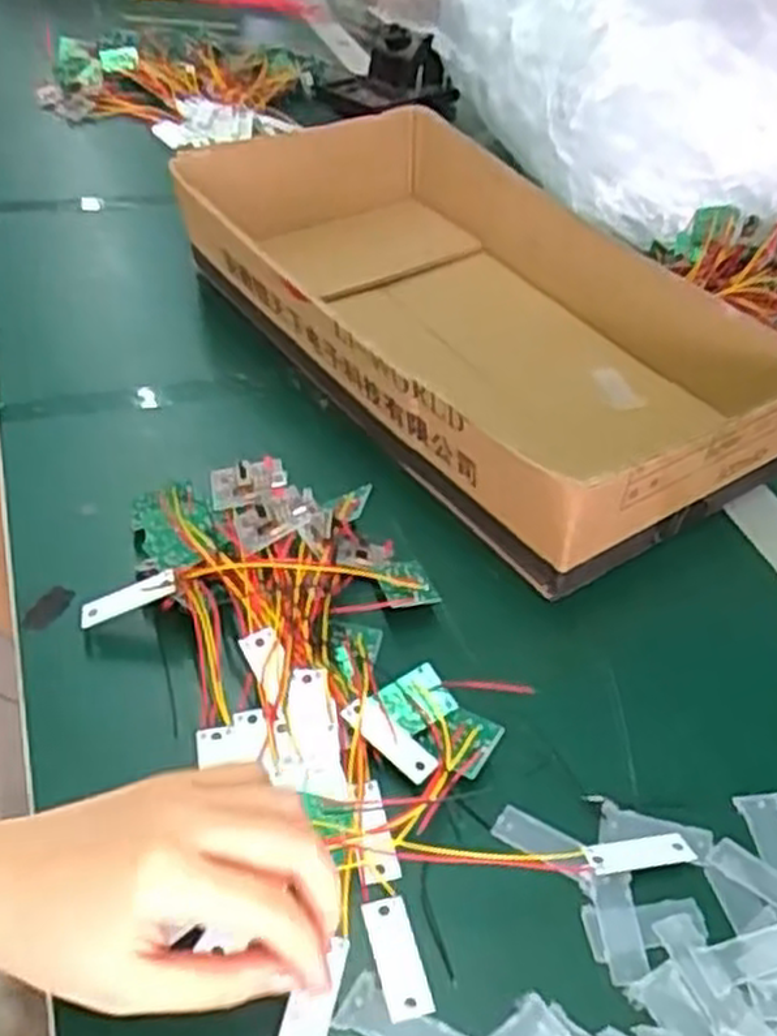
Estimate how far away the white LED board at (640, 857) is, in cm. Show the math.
Opposite edges: (586, 862), (690, 847)
Physical size ~ 4.4 cm
Size in the image = sqrt((690 - 586)**2 + (862 - 847)**2) = 105 px
Focal length ~ 950 px
Depth = focal length * physical size / size in the image = 950 * 4.4 / 105 = 39.8 cm
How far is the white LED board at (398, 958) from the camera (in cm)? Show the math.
Opposite edges: (378, 896), (416, 1018)
Physical size ~ 4.8 cm
Size in the image = sqrt((416 - 378)**2 + (1018 - 896)**2) = 128 px
Depth = focal length * physical size / size in the image = 950 * 4.8 / 128 = 35.6 cm
